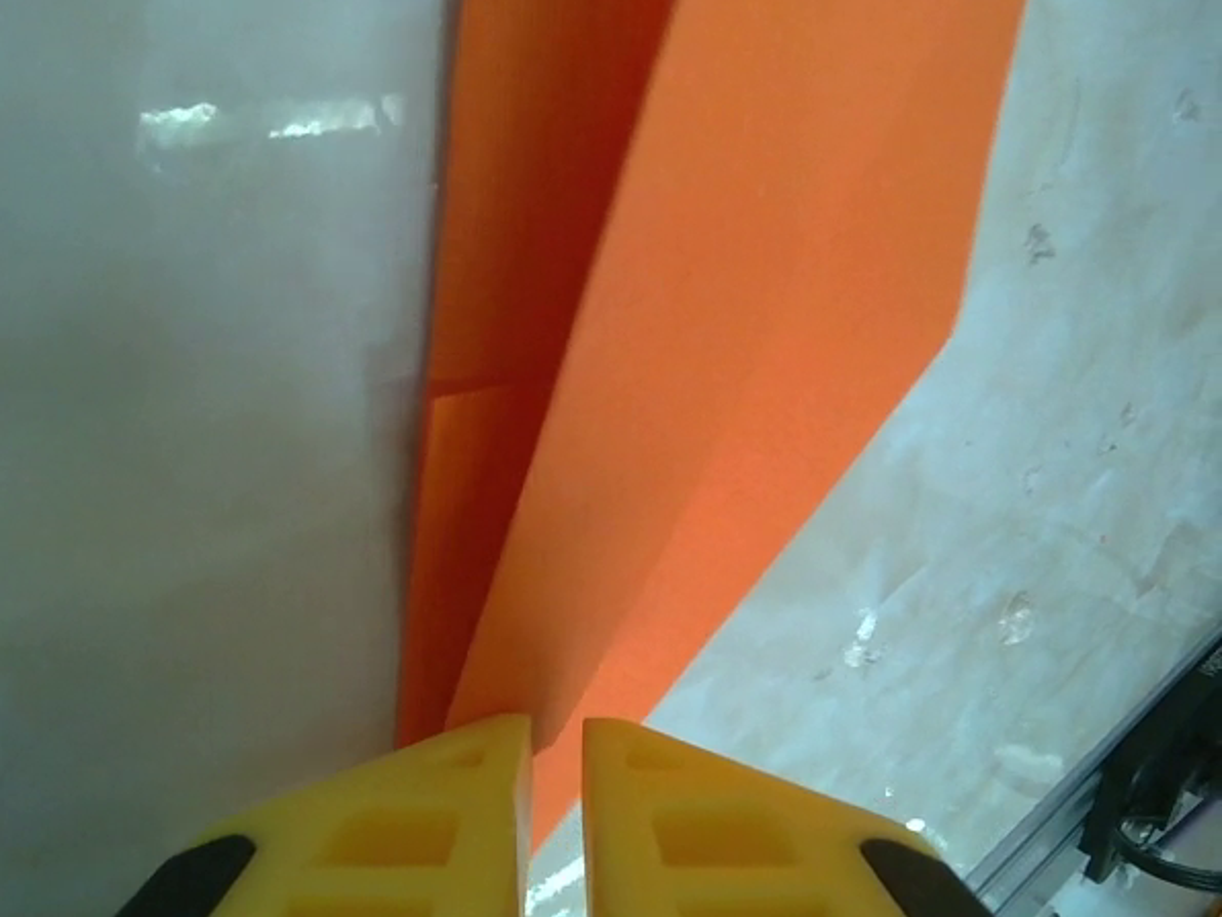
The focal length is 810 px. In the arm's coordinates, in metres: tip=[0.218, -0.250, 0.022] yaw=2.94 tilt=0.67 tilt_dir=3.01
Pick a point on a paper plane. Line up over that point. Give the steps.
Paper plane: pixel (730, 351)
Spot straight below the gripper: (526, 724)
Offset right in the image ≈ 0.030 m
Offset up in the image ≈ 0.041 m
Image right, in the arm's axes = (cos(yaw), sin(yaw)) = (cos(2.94), sin(2.94)) = (-0.980, 0.200)
Image up, in the arm's axes = (-sin(yaw), cos(yaw)) = (-0.200, -0.980)
Move = offset right · image right + offset up · image up = 0.030 · (-0.980, 0.200) + 0.041 · (-0.200, -0.980) = (-0.038, -0.034) m
Target = tip + move = (0.218, -0.250) + (-0.038, -0.034) = (0.180, -0.284) m
Distance to move = √((-0.038)² + (-0.034)²) = 0.051 m
Already lined up (within 0.02 m)? 0.051 ≥ 0.02, so no
